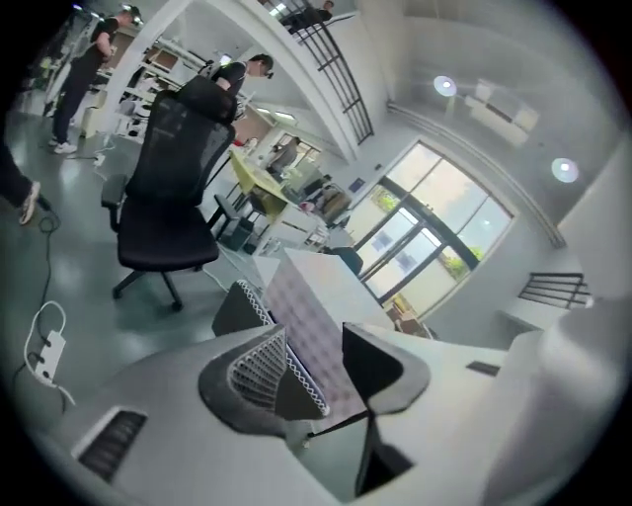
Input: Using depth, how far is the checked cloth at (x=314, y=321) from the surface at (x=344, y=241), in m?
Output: Roughly 3.476 m
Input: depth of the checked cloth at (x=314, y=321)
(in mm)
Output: Roughly 539 mm
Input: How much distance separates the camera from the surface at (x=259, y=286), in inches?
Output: Roughly 56.2 in
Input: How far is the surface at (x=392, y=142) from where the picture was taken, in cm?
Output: Roughly 362.7 cm
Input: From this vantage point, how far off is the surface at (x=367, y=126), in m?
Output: Roughly 3.596 m
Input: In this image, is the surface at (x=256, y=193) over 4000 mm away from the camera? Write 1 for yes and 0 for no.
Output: 0
